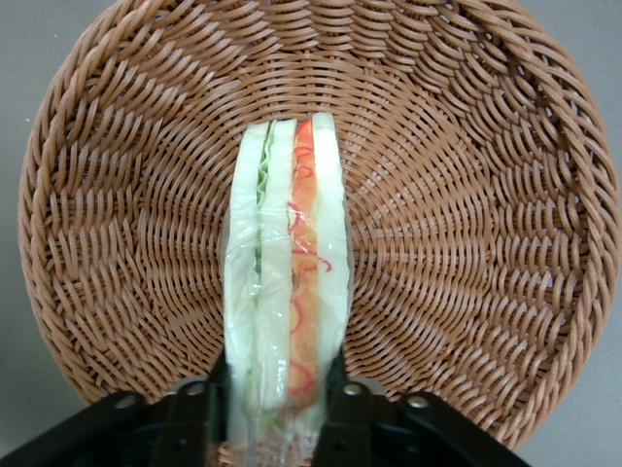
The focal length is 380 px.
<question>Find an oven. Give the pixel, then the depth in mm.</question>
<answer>I don't see the oven anywhere in the frame.</answer>
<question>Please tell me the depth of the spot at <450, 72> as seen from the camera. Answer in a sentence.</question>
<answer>In camera coordinates, the spot at <450, 72> has a depth of 189 millimetres.</answer>
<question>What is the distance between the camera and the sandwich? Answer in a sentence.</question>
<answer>The image puts the sandwich at a depth of 136 millimetres.</answer>
